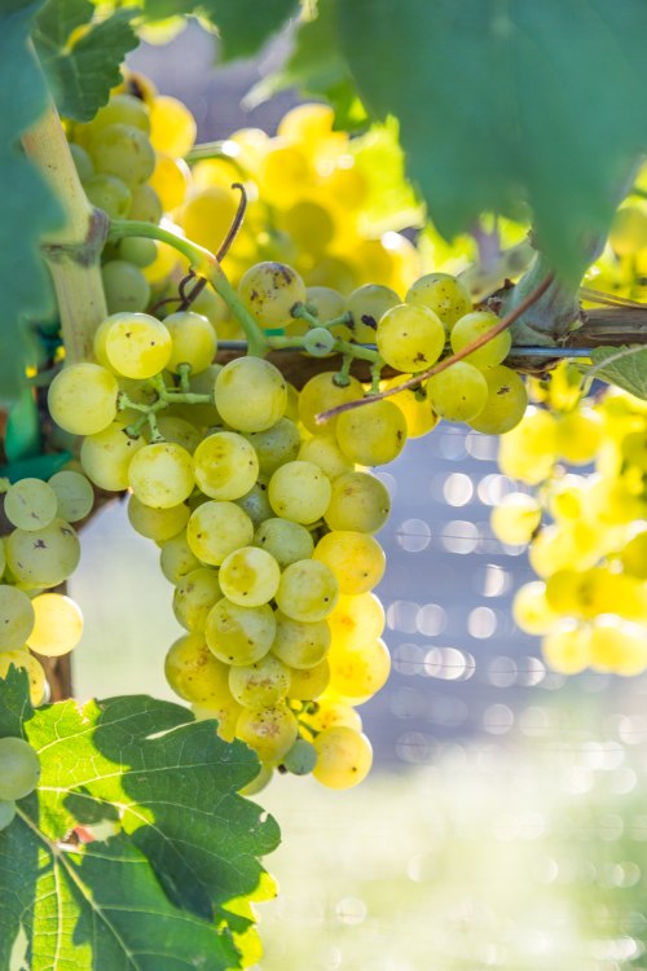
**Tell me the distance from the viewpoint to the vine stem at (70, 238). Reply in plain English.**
The camera sees the vine stem at (70, 238) at a depth of 35.0 centimeters.

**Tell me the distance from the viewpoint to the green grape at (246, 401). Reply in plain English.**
The camera sees the green grape at (246, 401) at a depth of 34.7 centimeters.

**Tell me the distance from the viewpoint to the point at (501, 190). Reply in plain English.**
The camera sees the point at (501, 190) at a depth of 27.4 centimeters.

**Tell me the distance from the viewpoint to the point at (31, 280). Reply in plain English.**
The camera sees the point at (31, 280) at a depth of 27.3 centimeters.

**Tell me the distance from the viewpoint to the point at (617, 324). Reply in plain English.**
The camera sees the point at (617, 324) at a depth of 36.3 centimeters.

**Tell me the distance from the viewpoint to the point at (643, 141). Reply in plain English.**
The camera sees the point at (643, 141) at a depth of 27.6 centimeters.

